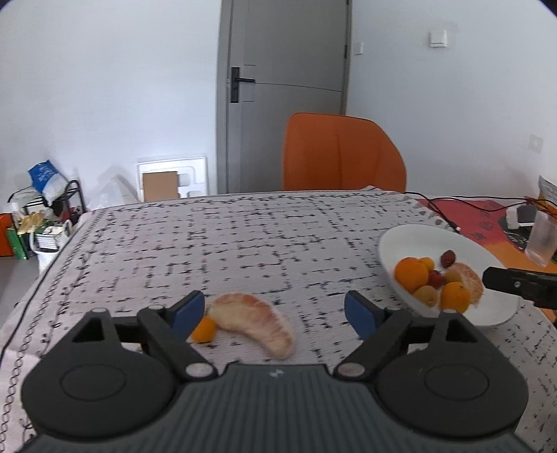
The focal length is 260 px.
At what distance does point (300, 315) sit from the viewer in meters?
0.243

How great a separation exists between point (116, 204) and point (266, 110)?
109.7cm

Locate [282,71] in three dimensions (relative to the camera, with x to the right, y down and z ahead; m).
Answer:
(0.038, -1.023, 1.421)

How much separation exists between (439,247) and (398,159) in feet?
1.916

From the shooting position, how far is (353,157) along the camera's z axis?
82.1 centimetres

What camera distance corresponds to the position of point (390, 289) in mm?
278

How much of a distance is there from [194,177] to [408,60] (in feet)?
4.752

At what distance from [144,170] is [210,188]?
46.5 cm

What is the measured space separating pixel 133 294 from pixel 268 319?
147 millimetres

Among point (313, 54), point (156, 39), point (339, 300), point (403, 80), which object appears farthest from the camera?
point (313, 54)

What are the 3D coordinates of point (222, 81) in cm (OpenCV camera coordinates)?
(-33.3, -91.9, 136.4)

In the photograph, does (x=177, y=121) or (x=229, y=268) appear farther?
(x=177, y=121)

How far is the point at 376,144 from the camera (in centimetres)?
81.9

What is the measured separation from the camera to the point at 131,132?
137.0 cm

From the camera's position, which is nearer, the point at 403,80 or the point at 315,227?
the point at 315,227

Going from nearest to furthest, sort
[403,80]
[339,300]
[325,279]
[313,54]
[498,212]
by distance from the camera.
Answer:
[339,300] < [325,279] < [498,212] < [403,80] < [313,54]

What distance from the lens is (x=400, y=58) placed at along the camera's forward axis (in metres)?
1.011

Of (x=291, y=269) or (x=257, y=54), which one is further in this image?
(x=257, y=54)

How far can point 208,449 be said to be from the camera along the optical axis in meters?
0.034

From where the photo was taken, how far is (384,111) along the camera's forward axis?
4.096 feet

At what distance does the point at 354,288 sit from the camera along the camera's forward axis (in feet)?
0.914

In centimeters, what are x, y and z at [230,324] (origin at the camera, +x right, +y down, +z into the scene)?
(-4.0, 7.9, 21.2)

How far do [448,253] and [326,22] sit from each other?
1752 millimetres
